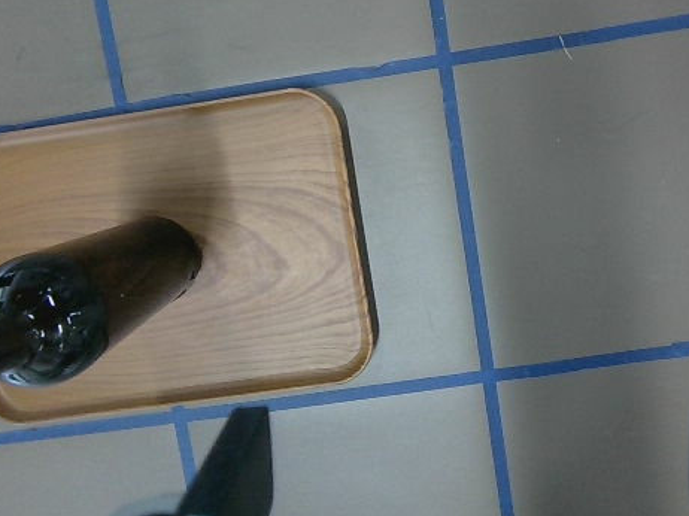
How should I move — left/right, up/down — so the gripper aims at the tray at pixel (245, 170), in inches? Digits only. Count right and up as positive.
[-5.7, 0.9]
What's the forward offset of the bottle from the fingertips along the tool axis, in inches? Digits only.
7.5
left or right of the gripper, the bottle?
left
How deep is the tray relative to the fingertips, in the gripper's pointing direction, in inches? Digits only.
14.1
